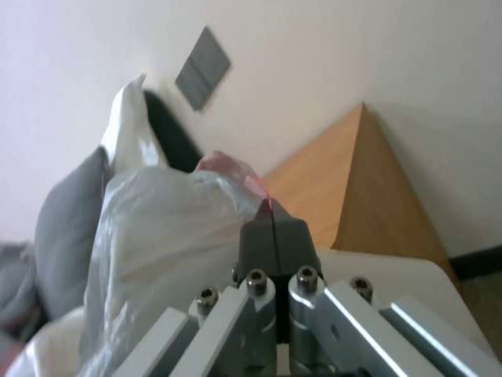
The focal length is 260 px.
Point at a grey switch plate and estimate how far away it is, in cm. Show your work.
Position in the image: (208, 63)
Edges: (187, 100), (218, 44)
Apparent size = √((218 - 187)² + (100 - 44)²) = 64 px
Physical size ≈ 16.8 cm
Distance = focal length · physical size / apparent size = 260 · 16.8 / 64 = 68.2 cm
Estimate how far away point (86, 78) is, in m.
0.883
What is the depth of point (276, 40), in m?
0.581
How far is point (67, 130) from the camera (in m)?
1.088
